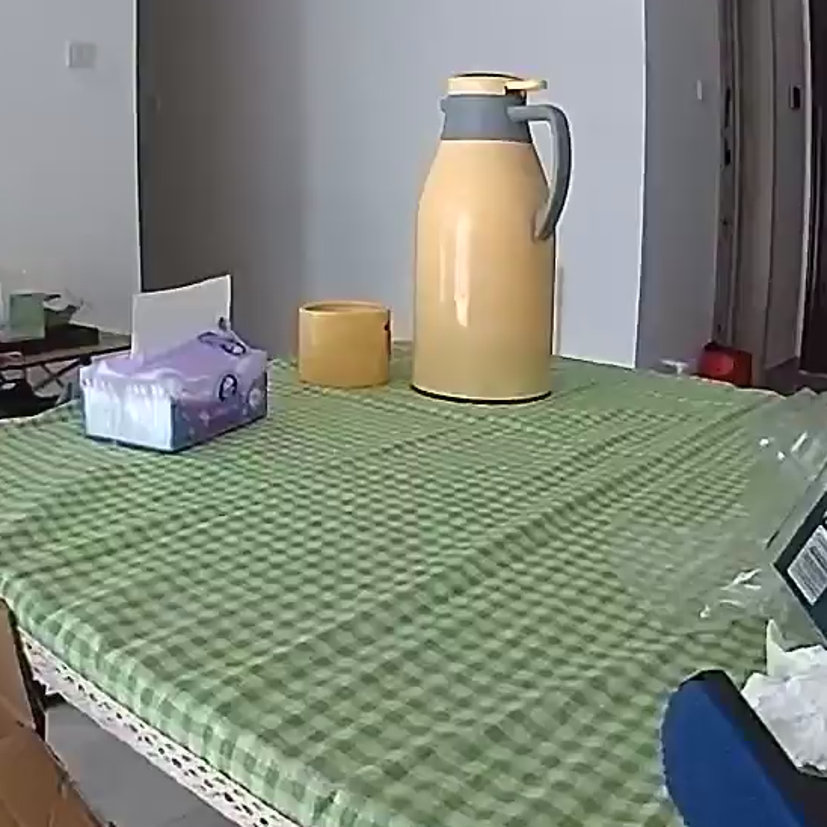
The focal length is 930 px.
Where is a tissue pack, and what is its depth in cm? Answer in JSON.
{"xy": [175, 397], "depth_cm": 70.3}
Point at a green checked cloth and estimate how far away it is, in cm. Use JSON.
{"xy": [427, 622], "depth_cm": 44.0}
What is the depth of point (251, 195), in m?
4.166
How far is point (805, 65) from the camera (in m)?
4.176
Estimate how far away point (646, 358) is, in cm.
314.0
